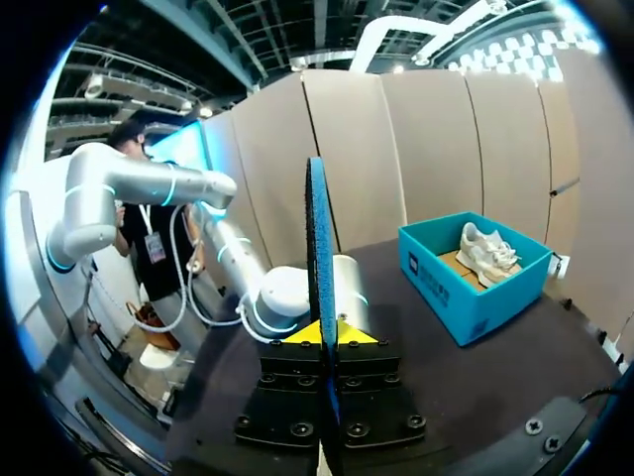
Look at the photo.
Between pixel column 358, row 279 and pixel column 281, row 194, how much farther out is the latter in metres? 1.257 m
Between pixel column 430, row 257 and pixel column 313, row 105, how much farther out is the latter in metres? 0.835 m
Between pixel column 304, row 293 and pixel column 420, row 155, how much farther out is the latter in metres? 1.254 m
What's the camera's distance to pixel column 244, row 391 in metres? 0.334 m
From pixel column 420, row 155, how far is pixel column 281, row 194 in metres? 1.268 m
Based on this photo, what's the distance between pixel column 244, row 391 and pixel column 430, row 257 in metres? 0.506 m
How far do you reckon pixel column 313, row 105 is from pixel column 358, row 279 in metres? 1.381 m
